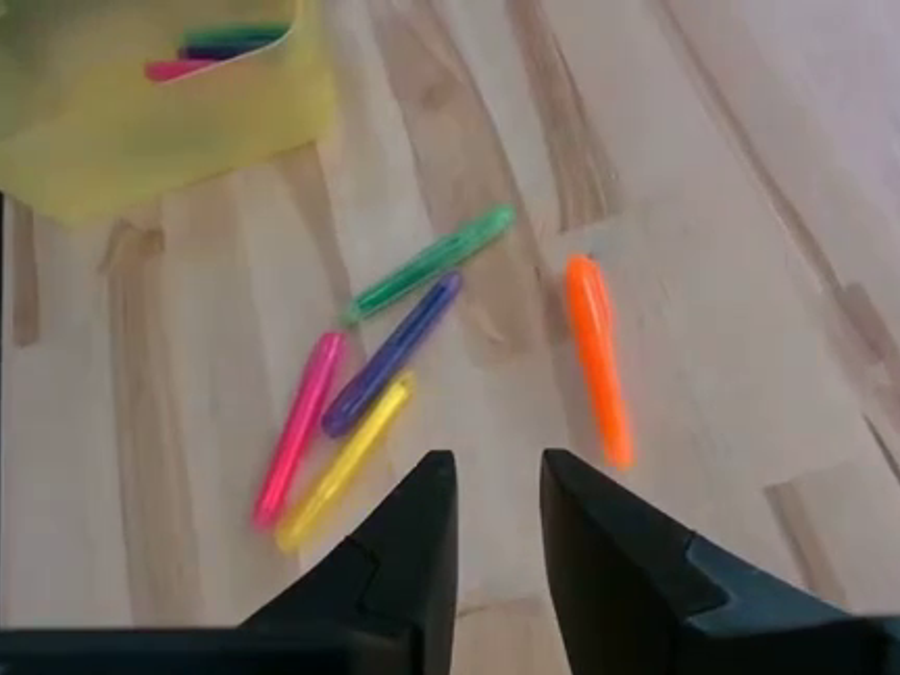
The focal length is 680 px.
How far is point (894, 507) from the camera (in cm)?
23.4
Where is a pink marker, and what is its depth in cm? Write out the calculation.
Pixel: (328, 353)
Edge pixels: (262, 528), (334, 333)
Apparent size = √((334 - 262)² + (528 - 333)²) = 208 px
Actual size ≈ 8.9 cm
Depth = focal length × actual size / apparent size = 680 × 8.9 / 208 = 29.1 cm
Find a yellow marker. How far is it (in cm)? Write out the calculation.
Pixel: (309, 511)
Edge pixels: (280, 547), (414, 377)
Apparent size = √((414 - 280)² + (547 - 377)²) = 216 px
Actual size ≈ 8.9 cm
Depth = focal length × actual size / apparent size = 680 × 8.9 / 216 = 28.0 cm
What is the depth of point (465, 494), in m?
0.269
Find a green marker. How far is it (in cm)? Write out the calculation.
Pixel: (457, 246)
Edge pixels: (342, 317), (513, 213)
Apparent size = √((513 - 342)² + (317 - 213)²) = 200 px
Actual size ≈ 9.0 cm
Depth = focal length × actual size / apparent size = 680 × 9.0 / 200 = 30.6 cm
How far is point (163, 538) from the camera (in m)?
0.291
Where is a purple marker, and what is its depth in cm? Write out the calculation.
Pixel: (355, 398)
Edge pixels: (328, 432), (459, 273)
Apparent size = √((459 - 328)² + (432 - 273)²) = 206 px
Actual size ≈ 8.9 cm
Depth = focal length × actual size / apparent size = 680 × 8.9 / 206 = 29.4 cm
